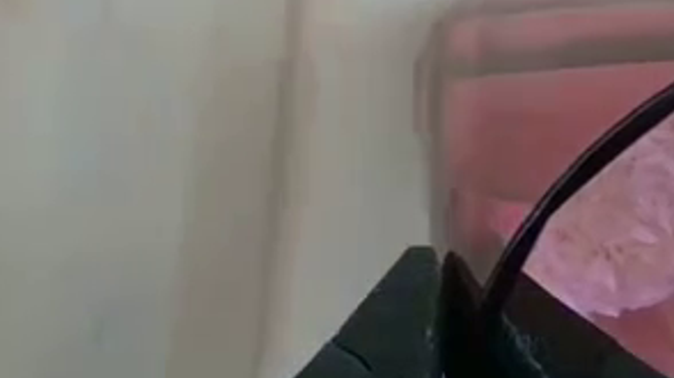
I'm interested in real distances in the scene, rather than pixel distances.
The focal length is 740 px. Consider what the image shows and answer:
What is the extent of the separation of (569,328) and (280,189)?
7.37 inches

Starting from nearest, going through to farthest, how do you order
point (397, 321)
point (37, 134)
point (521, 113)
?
point (397, 321), point (521, 113), point (37, 134)

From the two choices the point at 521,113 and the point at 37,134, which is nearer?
the point at 521,113

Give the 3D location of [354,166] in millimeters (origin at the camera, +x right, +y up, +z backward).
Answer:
(6, 8, -258)

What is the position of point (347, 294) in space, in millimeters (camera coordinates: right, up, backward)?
(4, -38, -270)

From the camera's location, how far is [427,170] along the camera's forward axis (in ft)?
0.851

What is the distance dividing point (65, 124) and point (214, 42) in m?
0.056

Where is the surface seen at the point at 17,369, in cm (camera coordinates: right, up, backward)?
(-11.1, -6.3, -26.9)

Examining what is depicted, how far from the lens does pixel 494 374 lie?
0.080 metres

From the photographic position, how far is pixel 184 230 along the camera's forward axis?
26.0cm

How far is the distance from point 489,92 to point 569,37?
0.030 meters

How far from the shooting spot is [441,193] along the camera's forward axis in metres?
0.260

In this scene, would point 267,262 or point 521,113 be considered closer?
point 521,113

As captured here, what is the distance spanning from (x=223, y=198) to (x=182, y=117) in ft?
0.101

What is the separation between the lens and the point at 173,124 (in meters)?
0.251

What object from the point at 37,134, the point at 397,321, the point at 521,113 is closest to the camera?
the point at 397,321

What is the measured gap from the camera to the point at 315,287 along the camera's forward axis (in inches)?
10.56

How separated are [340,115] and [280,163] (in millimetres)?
26

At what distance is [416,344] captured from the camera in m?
0.074

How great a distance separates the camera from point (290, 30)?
0.806ft

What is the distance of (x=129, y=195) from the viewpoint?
0.256m

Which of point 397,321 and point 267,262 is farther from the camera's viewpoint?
point 267,262
